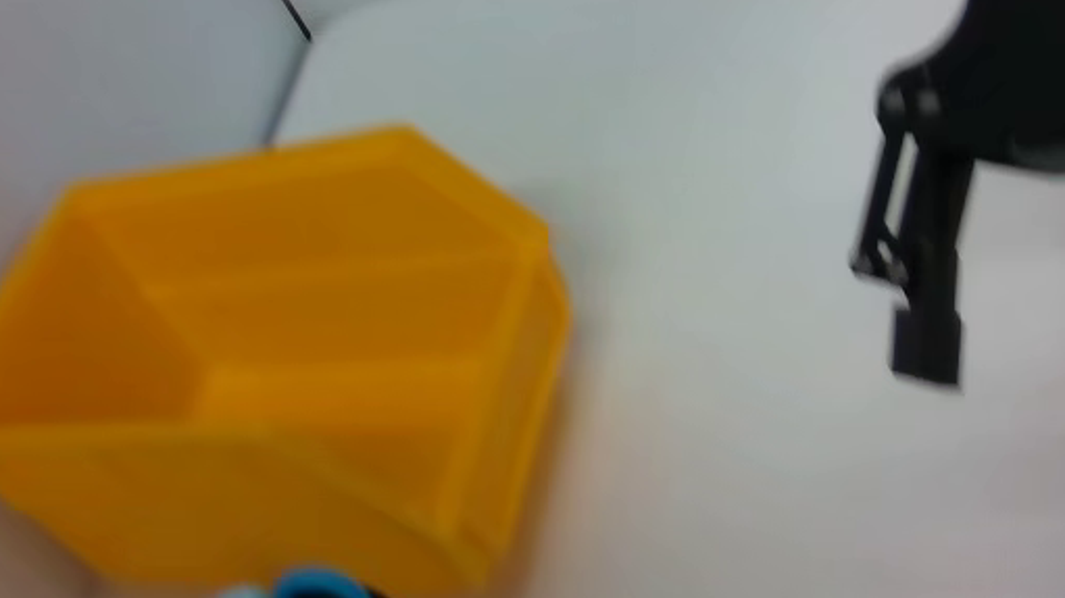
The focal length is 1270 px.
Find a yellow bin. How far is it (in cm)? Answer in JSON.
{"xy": [259, 365], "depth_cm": 60.7}
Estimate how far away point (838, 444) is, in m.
0.433
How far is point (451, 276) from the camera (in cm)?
51.1
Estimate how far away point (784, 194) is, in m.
0.531
